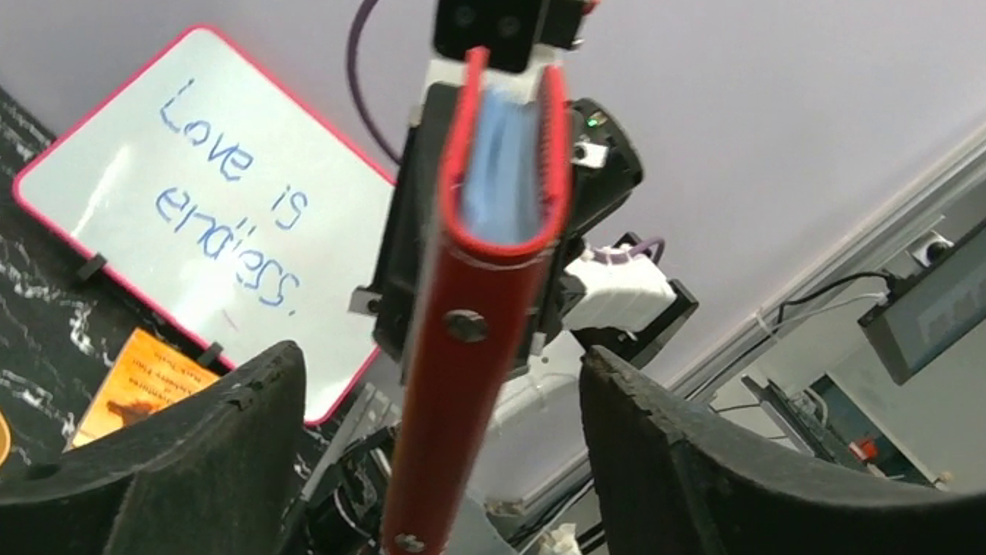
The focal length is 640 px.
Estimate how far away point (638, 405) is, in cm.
10.3
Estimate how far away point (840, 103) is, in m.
0.715
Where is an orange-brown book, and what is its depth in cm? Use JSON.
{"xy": [156, 376], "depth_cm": 61.9}
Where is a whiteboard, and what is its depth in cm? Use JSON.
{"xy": [198, 185], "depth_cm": 72.3}
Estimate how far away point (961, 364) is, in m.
3.283
